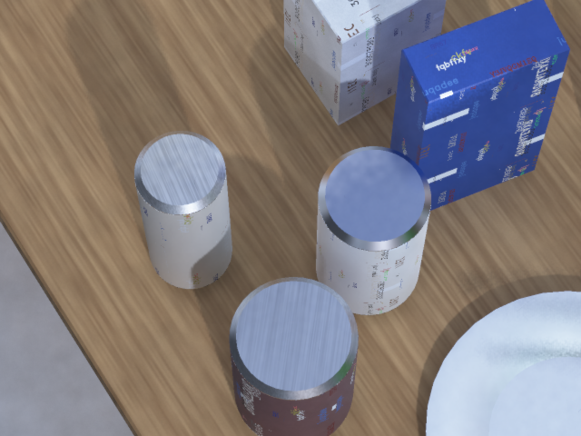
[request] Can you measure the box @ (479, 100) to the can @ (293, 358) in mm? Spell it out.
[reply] one hundred eighty-three millimetres
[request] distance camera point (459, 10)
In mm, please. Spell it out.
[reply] one thousand two hundred seventy-eight millimetres
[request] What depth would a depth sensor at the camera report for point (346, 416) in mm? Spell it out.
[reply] one thousand one hundred sixty-six millimetres
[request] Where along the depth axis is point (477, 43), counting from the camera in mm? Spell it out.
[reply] one thousand seventy-four millimetres
